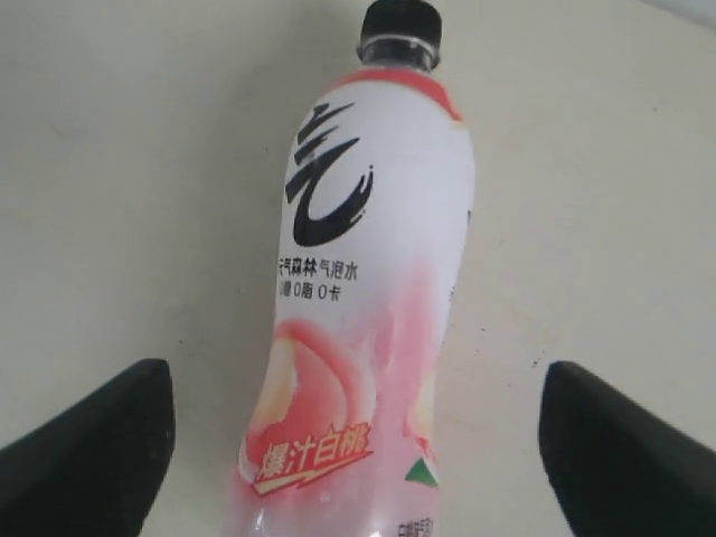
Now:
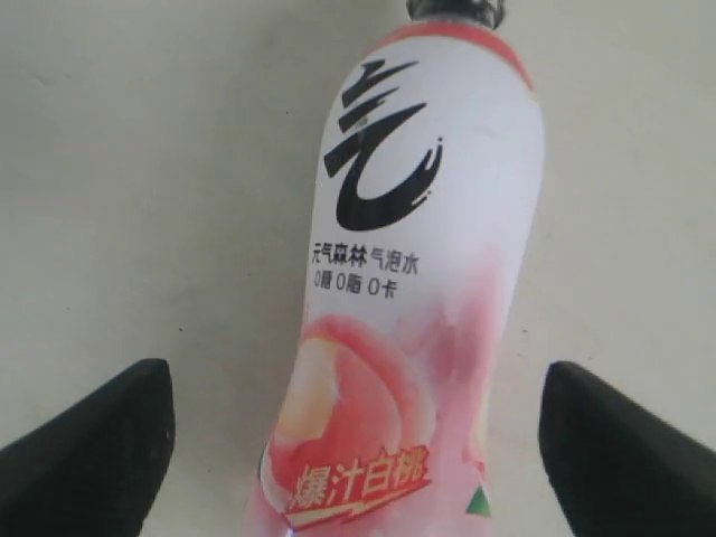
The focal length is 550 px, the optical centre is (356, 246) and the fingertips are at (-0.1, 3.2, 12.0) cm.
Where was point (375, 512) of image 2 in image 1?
[324, 478]
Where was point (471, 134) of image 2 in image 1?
[400, 161]
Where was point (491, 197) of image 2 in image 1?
[418, 212]
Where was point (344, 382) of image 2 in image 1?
[301, 373]
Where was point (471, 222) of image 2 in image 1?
[401, 234]
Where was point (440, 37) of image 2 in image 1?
[374, 81]
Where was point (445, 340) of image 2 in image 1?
[383, 334]
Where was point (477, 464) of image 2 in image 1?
[418, 440]
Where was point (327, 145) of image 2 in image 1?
[287, 177]
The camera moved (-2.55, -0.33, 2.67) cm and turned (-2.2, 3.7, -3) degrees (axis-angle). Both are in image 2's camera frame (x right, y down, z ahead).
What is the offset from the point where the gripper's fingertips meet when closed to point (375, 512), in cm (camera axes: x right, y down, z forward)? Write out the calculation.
Same point in image 1: (324, 478)
Lens distortion: small
Corrected for the turn = (324, 478) rotated by (2.2, -3.7, 3) degrees = (277, 452)
Disparity in x = 277 - 375 = -98 px
Pixels from centre = 277 - 356 = -79 px
Depth = (focal length * move right - pixels from centre * move ahead) / disparity = (550 * (-2.55) - (-79) * 2.67) / (-98) = (-1402.5 - (-210.93)) / (-98) = -1191.57 / (-98) = 12.2 cm
Right of the camera = (x - centre x) * depth / focal length = (375 - 356) * 12.2 / 550 = 0.4 cm
Down from the camera = (y - centre y) * depth / focal length = (512 - 246) * 12.2 / 550 = 5.9 cm
Offset = (right, down, depth) - fingertips = (0.4, 5.9, 12.2) - (-0.1, 3.2, 12.0) = (0.5, 2.7, 0.2) cm
Would closing now pinch that exact spot? no
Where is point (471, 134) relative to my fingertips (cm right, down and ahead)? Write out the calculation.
Same point in image 1: (400, 161)
Lens distortion: small
Corrected for the turn = (400, 161) rotated by (2.2, -3.7, 3) degrees = (370, 141)
Disparity in x = 370 - 471 = -101 px
Pixels from centre = 370 - 356 = 14 px
Depth = (focal length * move right - pixels from centre * move ahead) / disparity = (550 * (-2.55) - 14 * 2.67) / (-101) = (-1402.5 - 37.38) / (-101) = -1439.88 / (-101) = 14.3 cm
Right of the camera = (x - centre x) * depth / focal length = (471 - 356) * 14.3 / 550 = 3.0 cm
Down from the camera = (y - centre y) * depth / focal length = (134 - 246) * 14.3 / 550 = -2.9 cm
Offset = (right, down, depth) - fingertips = (3.0, -2.9, 14.3) - (-0.1, 3.2, 12.0) = (3.1, -6.1, 2.3) cm
Would closing now pinch that exact spot? no
